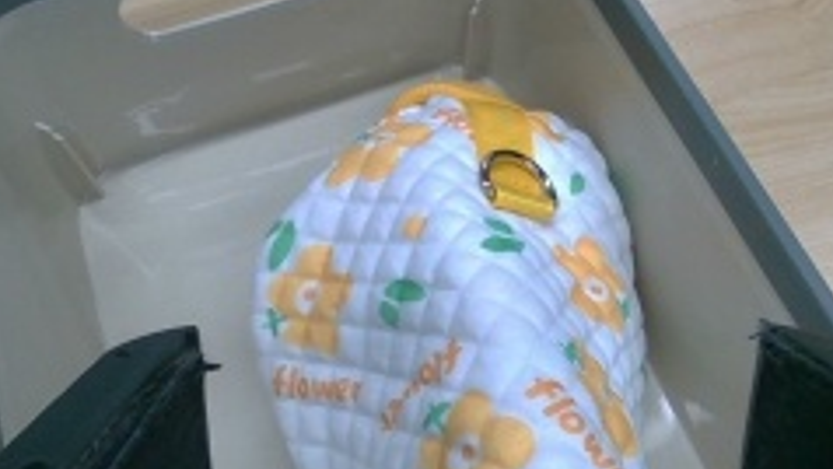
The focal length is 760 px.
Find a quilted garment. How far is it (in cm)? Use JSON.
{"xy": [453, 337], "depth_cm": 16.9}
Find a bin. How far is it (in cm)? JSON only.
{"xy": [134, 117], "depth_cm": 27.3}
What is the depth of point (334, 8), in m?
0.264
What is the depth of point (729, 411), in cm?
22.1
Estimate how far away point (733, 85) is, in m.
0.304
